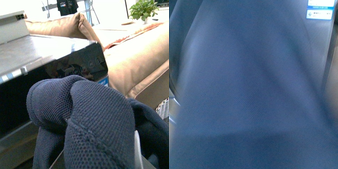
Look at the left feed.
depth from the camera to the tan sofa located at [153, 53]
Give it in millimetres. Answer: 602mm
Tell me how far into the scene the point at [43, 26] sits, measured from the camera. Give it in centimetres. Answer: 87.2cm
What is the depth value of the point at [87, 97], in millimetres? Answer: 64mm
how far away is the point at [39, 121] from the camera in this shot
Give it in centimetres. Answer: 8.6cm
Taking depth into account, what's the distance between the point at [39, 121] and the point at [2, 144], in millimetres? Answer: 214mm
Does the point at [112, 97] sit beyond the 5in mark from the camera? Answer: no
